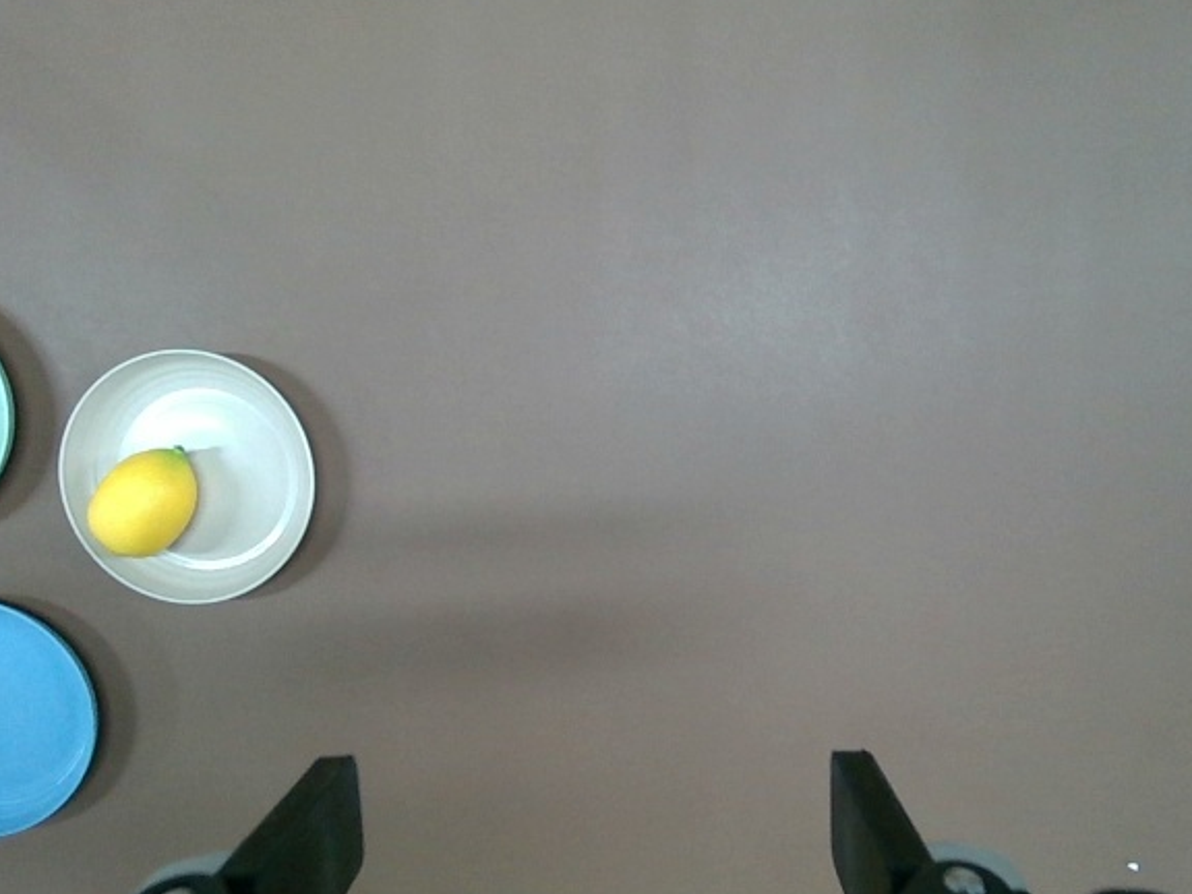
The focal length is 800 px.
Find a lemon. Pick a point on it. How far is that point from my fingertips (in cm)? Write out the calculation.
Where the fingertips would meet: at (598, 764), depth ≈ 16.4 cm
Lemon: at (141, 505), depth ≈ 55.8 cm
Ahead = object depth - fingertip depth = 55.8 - 16.4 = 39.4 cm
Right of the fingertips ≈ -34.7 cm
Down from the fingertips ≈ -3.7 cm
Total distance = √(ahead² + right² + down²) = √(39.4² + (-34.7)² + (-3.7)²) = 52.6 cm
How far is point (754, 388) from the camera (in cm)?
62.5
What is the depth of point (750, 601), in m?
0.642
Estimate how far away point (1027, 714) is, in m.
0.650
